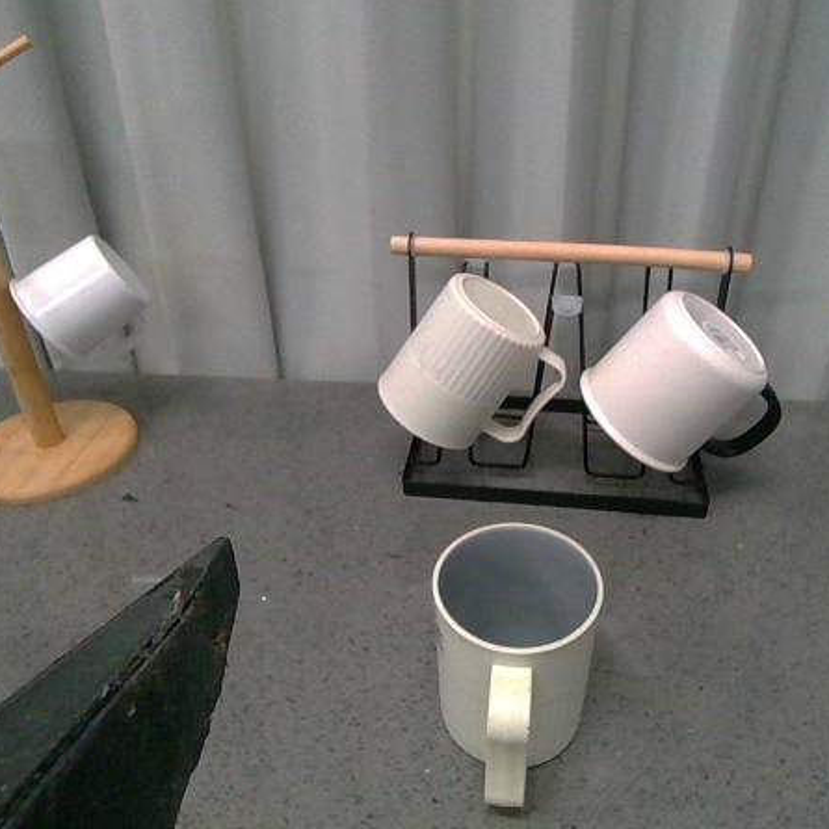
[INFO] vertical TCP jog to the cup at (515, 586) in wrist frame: down 226 mm
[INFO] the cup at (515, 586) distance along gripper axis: 223 mm
